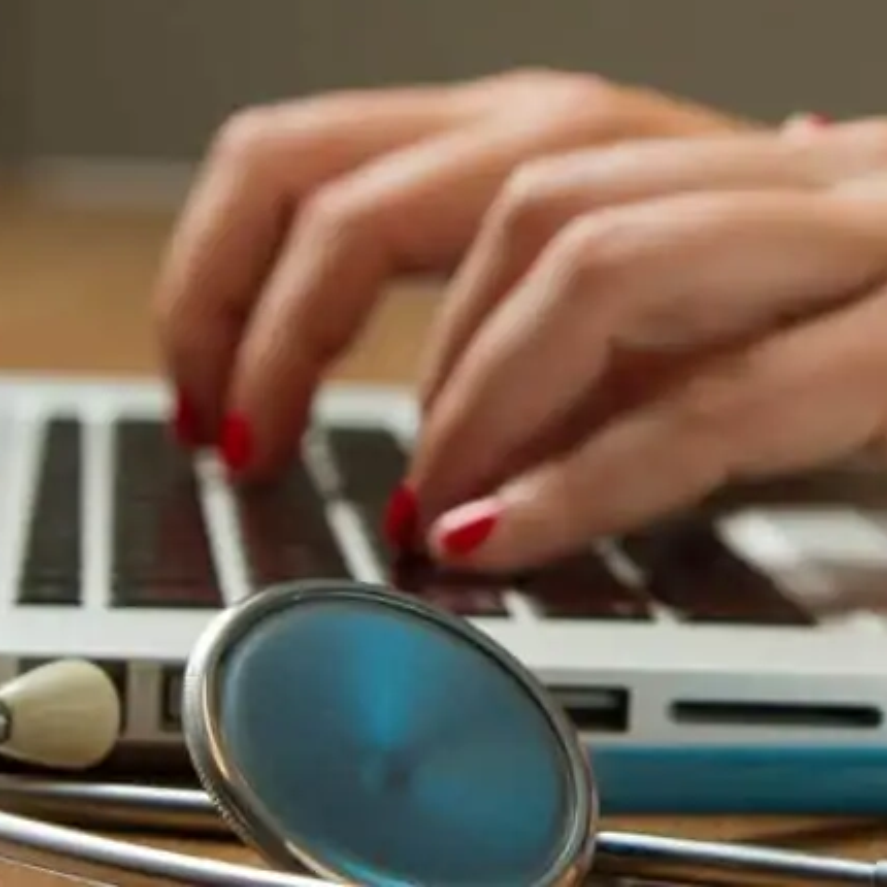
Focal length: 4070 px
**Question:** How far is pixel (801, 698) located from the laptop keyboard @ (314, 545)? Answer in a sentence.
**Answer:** The direct distance between pixel (801, 698) and the laptop keyboard @ (314, 545) works out to 0.116 metres.

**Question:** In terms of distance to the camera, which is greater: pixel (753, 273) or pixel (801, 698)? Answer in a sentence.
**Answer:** Out of pixel (753, 273) and pixel (801, 698), the one further from the camera is pixel (753, 273).

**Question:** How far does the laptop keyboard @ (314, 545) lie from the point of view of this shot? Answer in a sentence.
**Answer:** From the viewpoint of this photo, the laptop keyboard @ (314, 545) is 0.558 metres away.

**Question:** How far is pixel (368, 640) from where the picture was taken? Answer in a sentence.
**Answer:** From the lens, pixel (368, 640) is about 0.421 metres away.

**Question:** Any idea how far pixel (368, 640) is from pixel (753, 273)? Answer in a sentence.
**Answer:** The direct distance between pixel (368, 640) and pixel (753, 273) works out to 0.132 metres.

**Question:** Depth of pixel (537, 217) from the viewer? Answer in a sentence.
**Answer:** The camera is separated from pixel (537, 217) by 0.559 metres.

